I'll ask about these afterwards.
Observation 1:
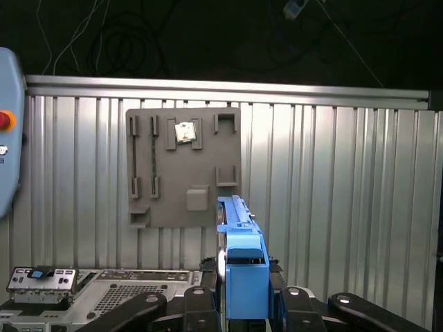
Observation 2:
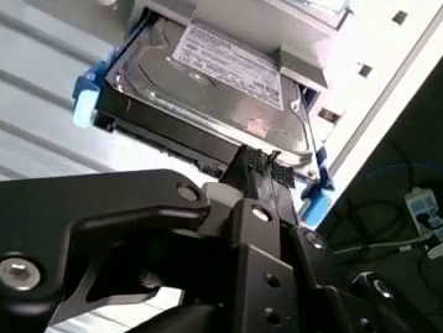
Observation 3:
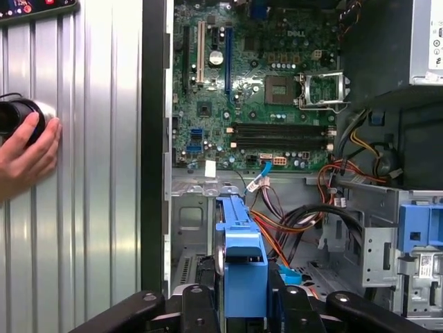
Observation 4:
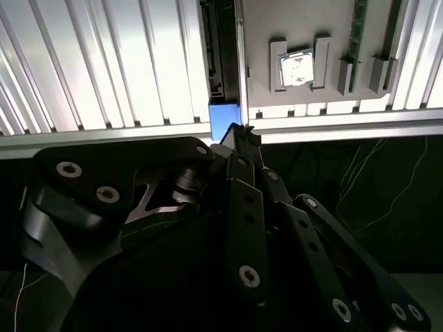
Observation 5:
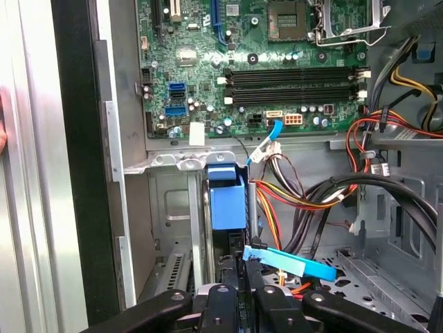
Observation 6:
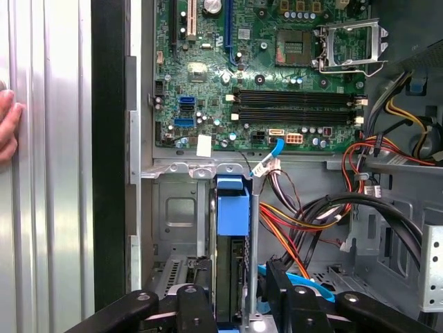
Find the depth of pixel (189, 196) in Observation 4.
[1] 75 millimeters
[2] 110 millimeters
[2] 110 millimeters
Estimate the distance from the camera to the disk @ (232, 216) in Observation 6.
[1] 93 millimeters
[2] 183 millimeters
[2] 183 millimeters
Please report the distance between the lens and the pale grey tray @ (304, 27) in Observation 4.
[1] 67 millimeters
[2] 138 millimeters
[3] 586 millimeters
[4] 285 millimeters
[4] 285 millimeters
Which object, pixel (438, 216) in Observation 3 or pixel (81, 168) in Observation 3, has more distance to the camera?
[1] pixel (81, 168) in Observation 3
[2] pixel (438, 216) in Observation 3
[1] pixel (81, 168) in Observation 3
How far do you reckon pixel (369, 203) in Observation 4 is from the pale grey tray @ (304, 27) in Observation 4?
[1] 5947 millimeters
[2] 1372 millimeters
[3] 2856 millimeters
[2] 1372 millimeters
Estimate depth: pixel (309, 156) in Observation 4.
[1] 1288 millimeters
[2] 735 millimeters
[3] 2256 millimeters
[1] 1288 millimeters
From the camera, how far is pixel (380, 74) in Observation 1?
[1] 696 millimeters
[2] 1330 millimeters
[2] 1330 millimeters
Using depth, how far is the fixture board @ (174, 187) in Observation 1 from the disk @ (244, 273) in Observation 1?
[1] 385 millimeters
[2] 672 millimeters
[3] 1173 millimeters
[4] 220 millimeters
[1] 385 millimeters
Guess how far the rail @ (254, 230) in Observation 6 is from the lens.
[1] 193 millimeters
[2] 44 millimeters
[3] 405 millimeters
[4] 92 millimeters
[1] 193 millimeters
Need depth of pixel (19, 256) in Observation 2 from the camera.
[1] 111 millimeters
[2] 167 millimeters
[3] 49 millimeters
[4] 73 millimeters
[4] 73 millimeters
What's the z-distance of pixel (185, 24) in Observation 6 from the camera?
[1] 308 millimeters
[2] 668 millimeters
[1] 308 millimeters
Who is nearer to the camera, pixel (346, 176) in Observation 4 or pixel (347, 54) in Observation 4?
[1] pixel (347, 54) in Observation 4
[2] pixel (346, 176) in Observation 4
[1] pixel (347, 54) in Observation 4
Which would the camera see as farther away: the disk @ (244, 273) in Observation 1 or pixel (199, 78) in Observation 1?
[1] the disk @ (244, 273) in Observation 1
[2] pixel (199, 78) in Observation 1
[2] pixel (199, 78) in Observation 1
